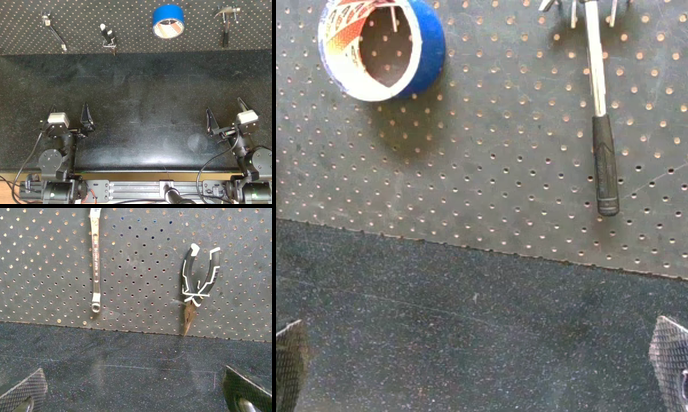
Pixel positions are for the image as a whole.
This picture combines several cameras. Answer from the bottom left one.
- lateral correction for the slim metal wrench seen at (x=96, y=260): left
- Own-frame vertical fingertip shift toward the slim metal wrench seen at (x=96, y=260): up
- the slim metal wrench seen at (x=96, y=260) along-axis offset from the gripper tips (millimeters): 241
